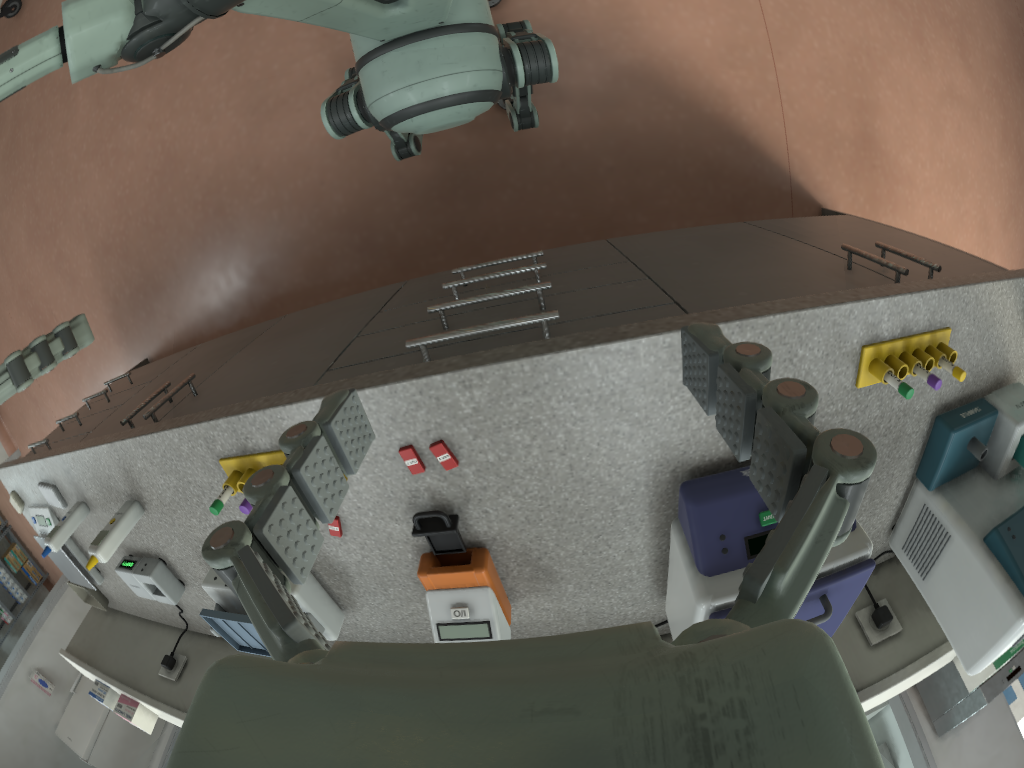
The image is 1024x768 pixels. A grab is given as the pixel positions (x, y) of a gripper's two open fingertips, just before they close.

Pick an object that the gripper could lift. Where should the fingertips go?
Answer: [[405, 506], [469, 519]]

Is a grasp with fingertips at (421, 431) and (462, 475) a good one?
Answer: Yes

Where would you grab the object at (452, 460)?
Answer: [[429, 459], [459, 447]]

